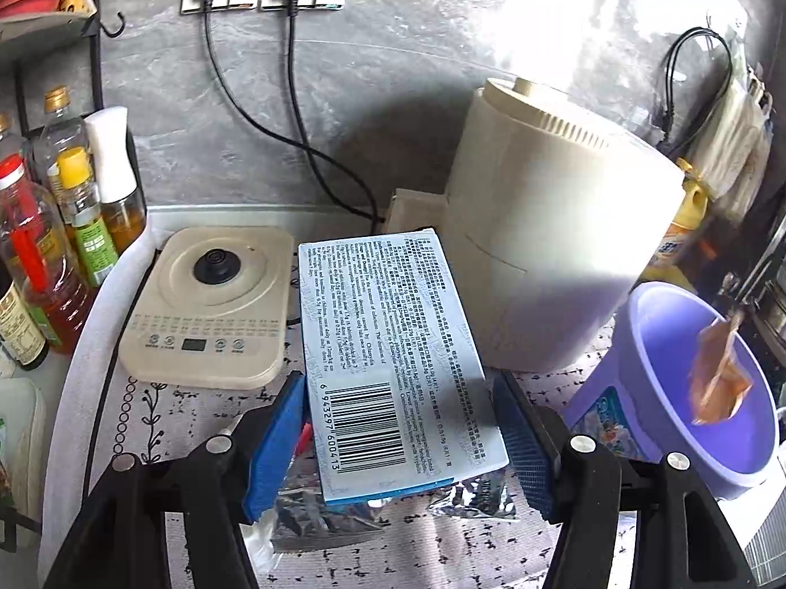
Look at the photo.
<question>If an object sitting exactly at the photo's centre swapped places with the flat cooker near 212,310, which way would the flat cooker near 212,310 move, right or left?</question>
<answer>Right</answer>
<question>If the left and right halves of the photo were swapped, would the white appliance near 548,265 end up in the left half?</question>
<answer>Yes</answer>
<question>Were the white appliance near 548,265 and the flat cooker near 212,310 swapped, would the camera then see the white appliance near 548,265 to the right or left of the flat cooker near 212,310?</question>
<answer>Left</answer>
